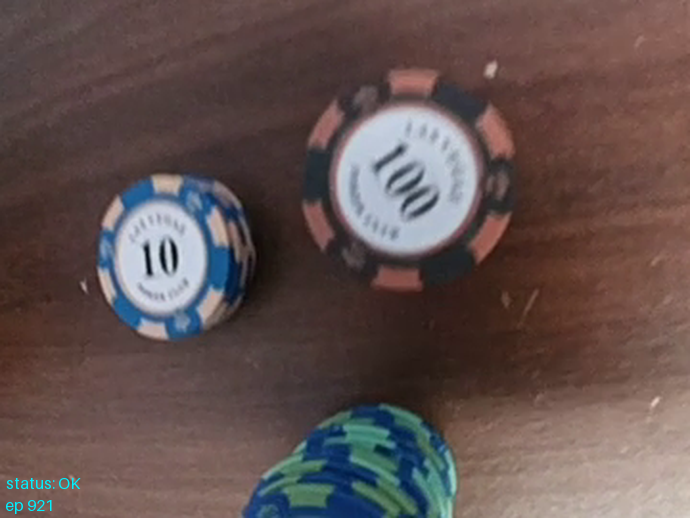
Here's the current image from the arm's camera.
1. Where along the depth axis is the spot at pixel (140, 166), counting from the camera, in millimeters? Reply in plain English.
The distance from the camera to the spot at pixel (140, 166) comes out to 178mm.
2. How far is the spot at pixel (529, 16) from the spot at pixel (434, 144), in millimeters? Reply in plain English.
The spot at pixel (529, 16) and the spot at pixel (434, 144) are 59mm apart.
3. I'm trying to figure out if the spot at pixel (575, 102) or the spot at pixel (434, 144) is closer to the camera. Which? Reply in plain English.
Of the spot at pixel (575, 102) and the spot at pixel (434, 144), the shallower in depth is the spot at pixel (434, 144).
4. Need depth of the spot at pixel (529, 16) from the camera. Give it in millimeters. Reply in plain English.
The camera sees the spot at pixel (529, 16) at a depth of 147mm.
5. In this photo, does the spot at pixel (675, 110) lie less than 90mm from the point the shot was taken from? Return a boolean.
false
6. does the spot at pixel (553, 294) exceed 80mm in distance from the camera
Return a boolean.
true
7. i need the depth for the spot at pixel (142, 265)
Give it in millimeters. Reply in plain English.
The camera sees the spot at pixel (142, 265) at a depth of 158mm.
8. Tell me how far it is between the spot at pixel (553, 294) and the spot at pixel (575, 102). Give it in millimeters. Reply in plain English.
The Euclidean distance from the spot at pixel (553, 294) to the spot at pixel (575, 102) measures 47mm.
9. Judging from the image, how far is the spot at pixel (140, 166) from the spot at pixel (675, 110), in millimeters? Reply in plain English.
As the crow flies, the spot at pixel (140, 166) to the spot at pixel (675, 110) is 144mm.
